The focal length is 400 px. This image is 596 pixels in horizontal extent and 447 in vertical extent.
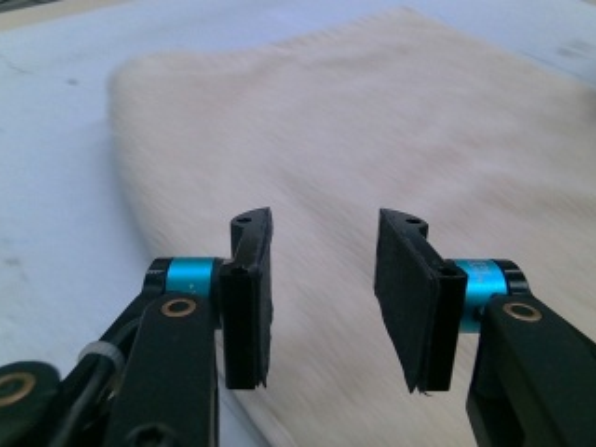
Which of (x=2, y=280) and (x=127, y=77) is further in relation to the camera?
(x=127, y=77)

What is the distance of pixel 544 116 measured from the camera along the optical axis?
299 mm

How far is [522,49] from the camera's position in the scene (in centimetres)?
36.9

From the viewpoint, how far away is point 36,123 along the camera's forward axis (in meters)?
0.22

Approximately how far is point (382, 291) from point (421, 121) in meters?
0.20

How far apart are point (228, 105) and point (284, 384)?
0.590 ft

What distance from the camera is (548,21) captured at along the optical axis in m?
0.42

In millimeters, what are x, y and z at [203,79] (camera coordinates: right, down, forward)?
(-65, -100, 275)

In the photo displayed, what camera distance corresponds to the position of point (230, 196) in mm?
205

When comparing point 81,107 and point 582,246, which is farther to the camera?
point 81,107

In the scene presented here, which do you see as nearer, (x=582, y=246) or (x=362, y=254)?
(x=362, y=254)

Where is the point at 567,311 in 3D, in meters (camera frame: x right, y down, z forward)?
(0.120, 0.040, 0.183)

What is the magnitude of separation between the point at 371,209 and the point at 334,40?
0.20 metres

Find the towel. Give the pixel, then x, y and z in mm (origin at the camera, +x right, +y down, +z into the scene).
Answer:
[412, 157], at (69, -40, 247)

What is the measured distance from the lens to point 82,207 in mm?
188

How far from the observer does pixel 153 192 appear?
0.20 m

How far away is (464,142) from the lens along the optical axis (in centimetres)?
26.6

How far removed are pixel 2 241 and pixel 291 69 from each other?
217mm
